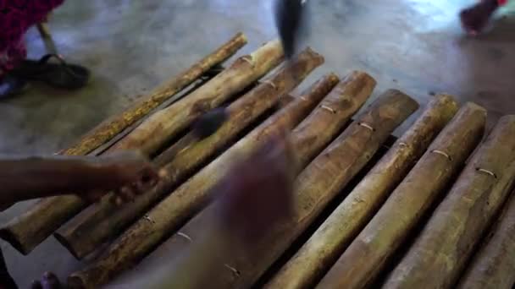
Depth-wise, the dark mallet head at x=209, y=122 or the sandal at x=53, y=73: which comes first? The dark mallet head.
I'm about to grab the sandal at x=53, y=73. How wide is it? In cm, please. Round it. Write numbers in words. Nine centimetres.
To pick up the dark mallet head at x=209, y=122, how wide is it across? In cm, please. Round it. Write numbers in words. Four centimetres.
